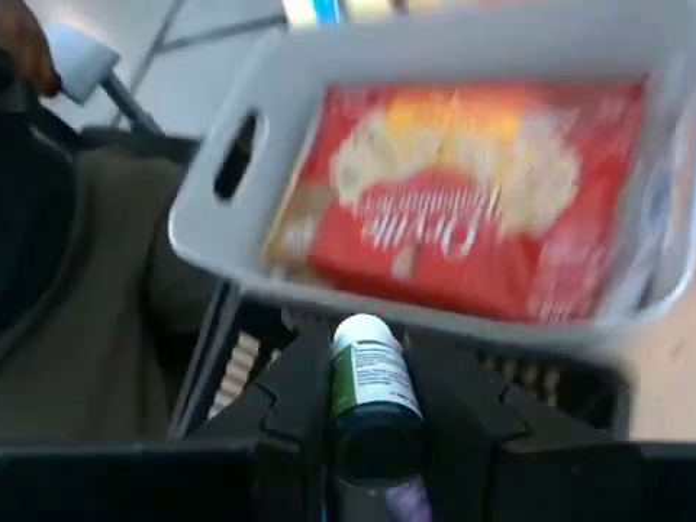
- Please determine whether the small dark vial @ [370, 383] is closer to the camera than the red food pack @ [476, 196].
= yes
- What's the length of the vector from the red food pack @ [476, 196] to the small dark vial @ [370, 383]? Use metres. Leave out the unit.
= 0.137
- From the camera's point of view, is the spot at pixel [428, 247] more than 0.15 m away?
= yes
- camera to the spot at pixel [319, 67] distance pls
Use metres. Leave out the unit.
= 0.256
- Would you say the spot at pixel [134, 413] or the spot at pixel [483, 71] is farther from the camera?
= spot at pixel [134, 413]
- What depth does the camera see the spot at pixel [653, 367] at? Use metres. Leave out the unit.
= 0.188
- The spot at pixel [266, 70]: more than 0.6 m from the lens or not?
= no
